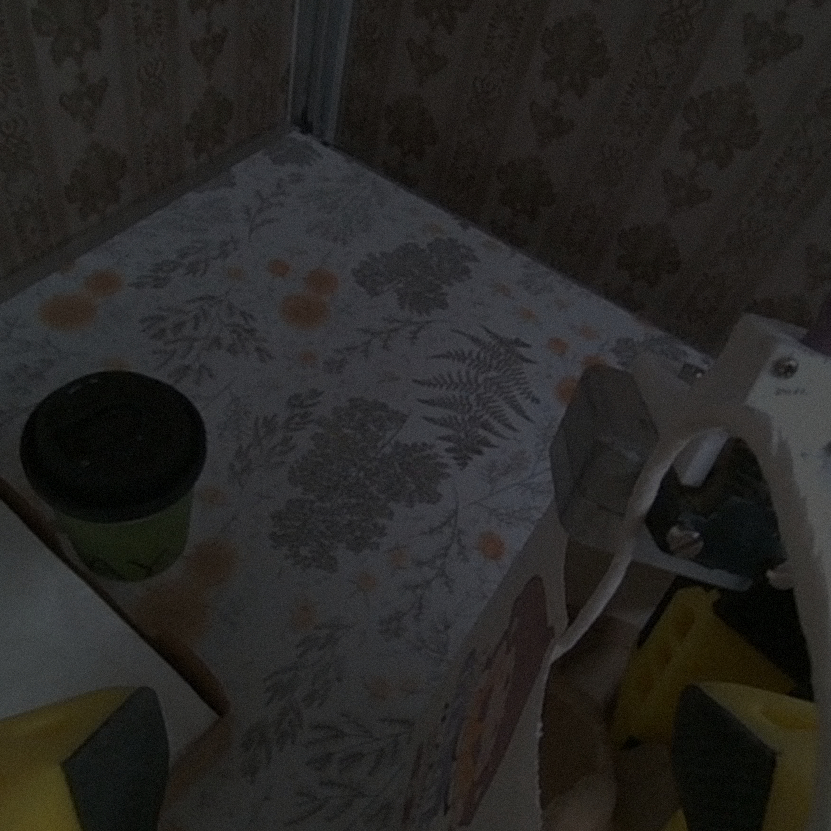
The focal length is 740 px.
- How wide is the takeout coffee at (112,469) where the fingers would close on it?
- About 3.3 inches.
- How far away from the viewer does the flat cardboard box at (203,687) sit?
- Roughly 14.4 inches.
